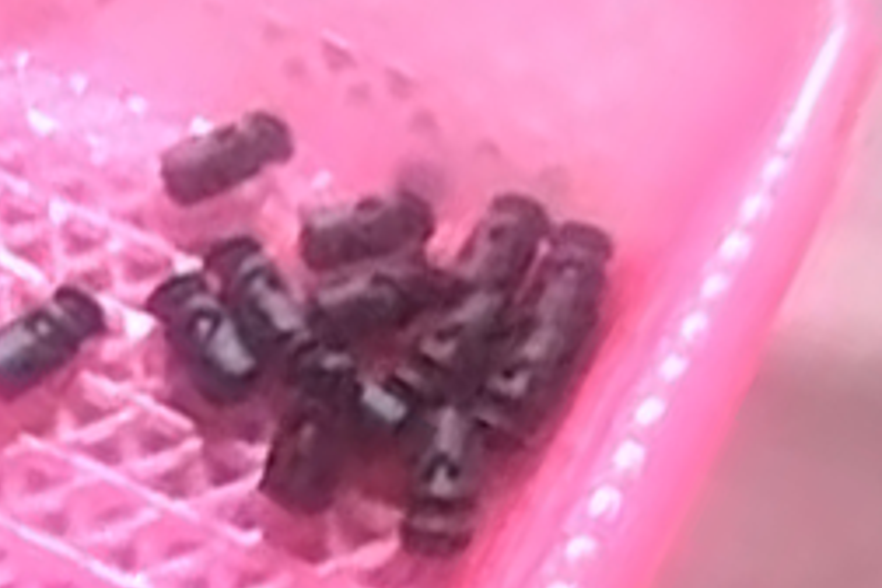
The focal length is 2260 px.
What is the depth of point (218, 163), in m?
0.461
